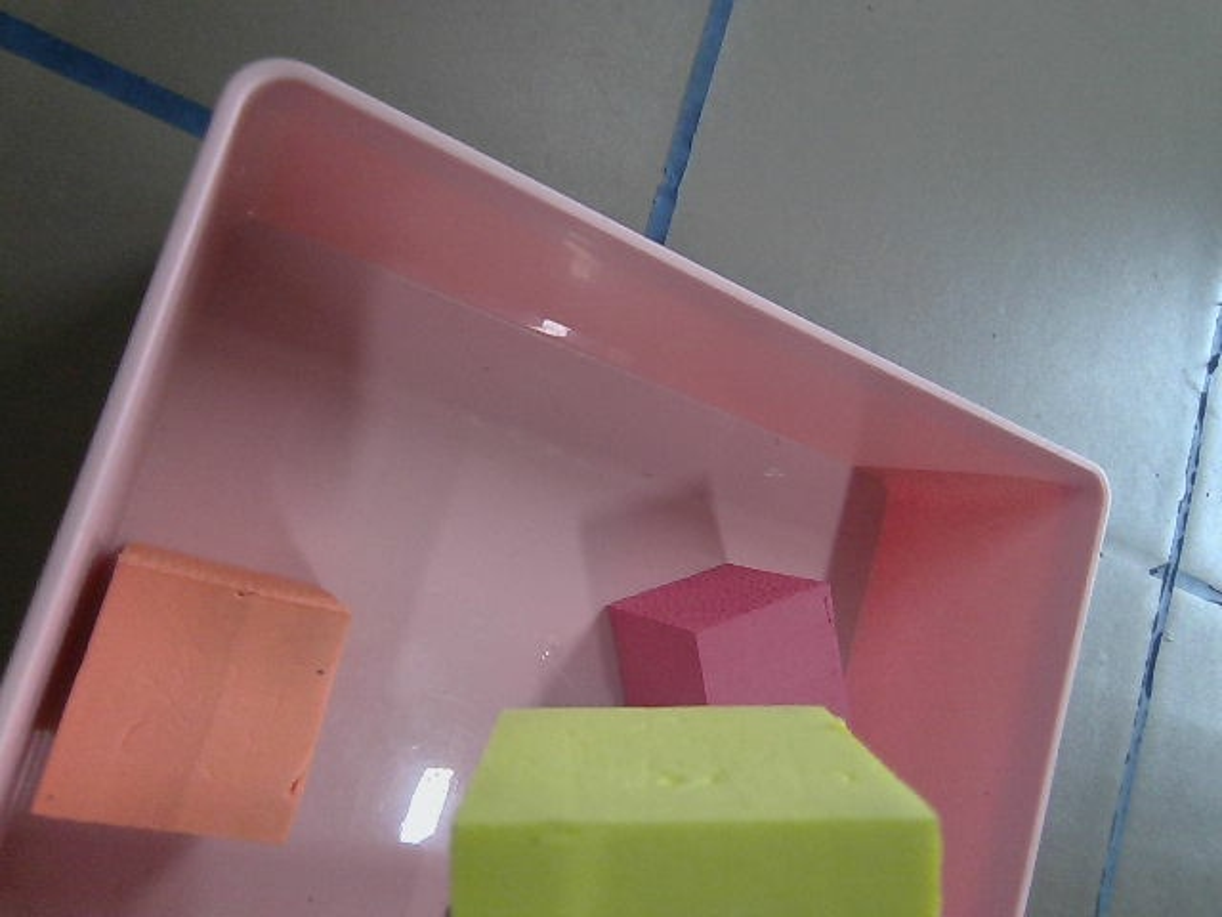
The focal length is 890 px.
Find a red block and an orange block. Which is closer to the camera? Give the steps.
Red block: pixel (728, 635), depth ~ 30.1 cm
Orange block: pixel (197, 705), depth ~ 22.1 cm
Depths: 22.1 < 30.1
Answer: orange block
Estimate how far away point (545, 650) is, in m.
0.332
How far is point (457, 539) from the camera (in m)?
0.315
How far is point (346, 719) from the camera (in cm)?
29.7
